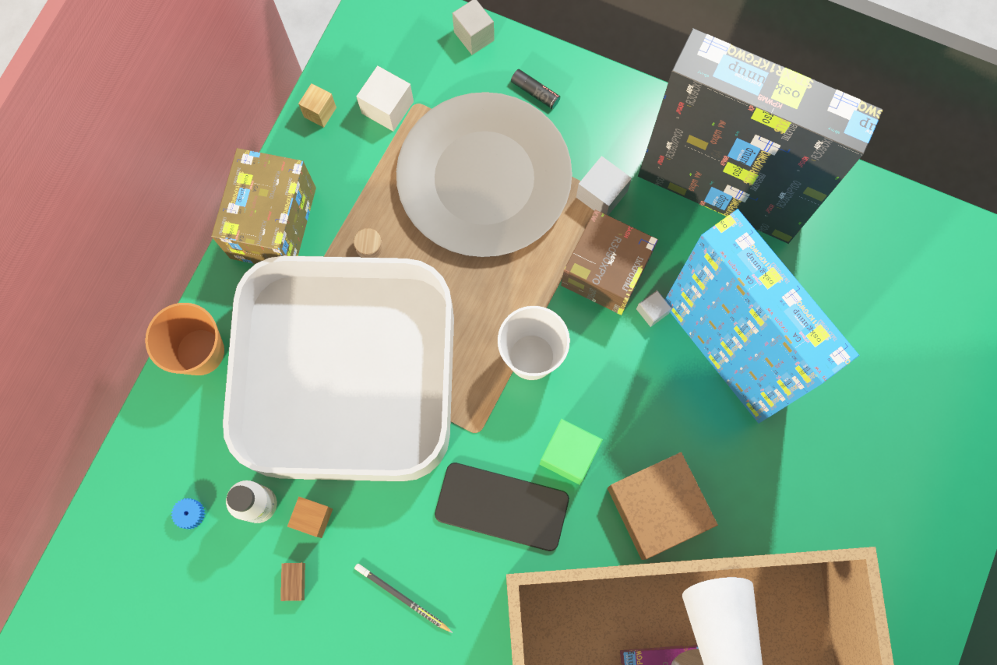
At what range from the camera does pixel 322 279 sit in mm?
1368

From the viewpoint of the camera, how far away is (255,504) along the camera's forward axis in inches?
48.32

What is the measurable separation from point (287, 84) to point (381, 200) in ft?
2.264

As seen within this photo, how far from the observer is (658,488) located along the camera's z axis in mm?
1261

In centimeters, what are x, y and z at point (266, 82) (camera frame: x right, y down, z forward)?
(-41.9, -45.3, 187.7)

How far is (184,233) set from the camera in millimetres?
1815

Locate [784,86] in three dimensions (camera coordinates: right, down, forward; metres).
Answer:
(0.306, -0.263, 1.109)

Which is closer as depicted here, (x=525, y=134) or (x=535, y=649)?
(x=535, y=649)

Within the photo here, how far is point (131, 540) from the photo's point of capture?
1.297 metres

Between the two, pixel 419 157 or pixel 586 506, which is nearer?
pixel 586 506

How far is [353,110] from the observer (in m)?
1.430

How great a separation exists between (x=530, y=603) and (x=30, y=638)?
2.007 feet

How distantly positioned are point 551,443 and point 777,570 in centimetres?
32.2

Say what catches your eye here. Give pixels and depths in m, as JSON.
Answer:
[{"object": "bin", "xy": [340, 369], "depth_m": 1.340}]

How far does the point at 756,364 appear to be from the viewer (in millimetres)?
1194

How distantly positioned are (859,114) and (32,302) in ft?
3.608

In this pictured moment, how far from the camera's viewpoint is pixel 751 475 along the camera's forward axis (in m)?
1.310

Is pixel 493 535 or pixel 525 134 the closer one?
pixel 493 535
